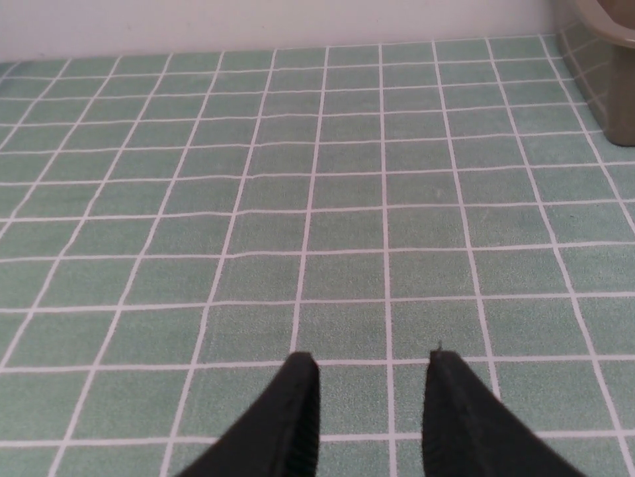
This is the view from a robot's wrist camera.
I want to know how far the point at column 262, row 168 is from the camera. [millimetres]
The camera is 412 mm from the point at column 262, row 168.
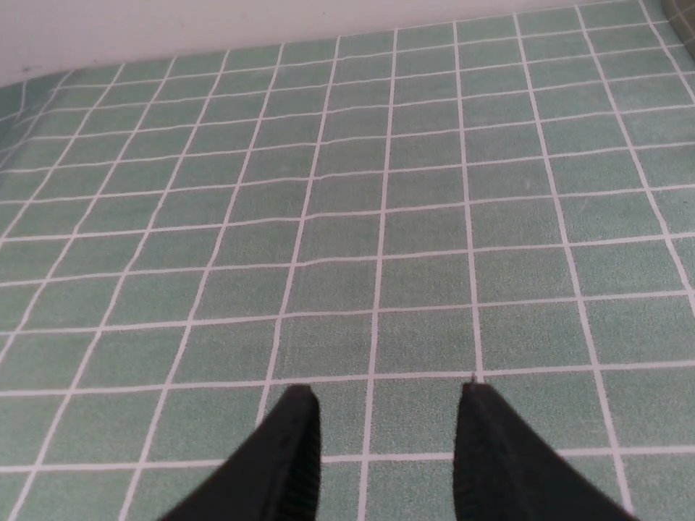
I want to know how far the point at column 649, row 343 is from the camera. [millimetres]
The camera is 282 mm from the point at column 649, row 343.
